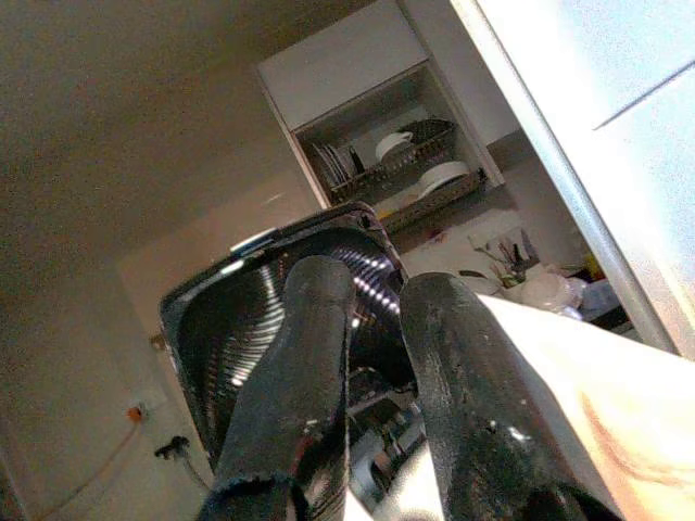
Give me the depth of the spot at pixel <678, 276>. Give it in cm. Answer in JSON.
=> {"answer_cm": 36.1}
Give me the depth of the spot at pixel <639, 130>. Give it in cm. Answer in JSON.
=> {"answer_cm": 33.6}
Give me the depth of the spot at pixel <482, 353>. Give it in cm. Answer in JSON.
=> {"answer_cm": 6.6}
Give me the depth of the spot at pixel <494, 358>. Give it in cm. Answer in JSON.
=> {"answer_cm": 6.5}
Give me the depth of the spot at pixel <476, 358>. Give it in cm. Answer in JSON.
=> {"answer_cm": 6.6}
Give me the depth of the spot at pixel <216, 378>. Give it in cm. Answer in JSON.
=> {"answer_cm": 88.4}
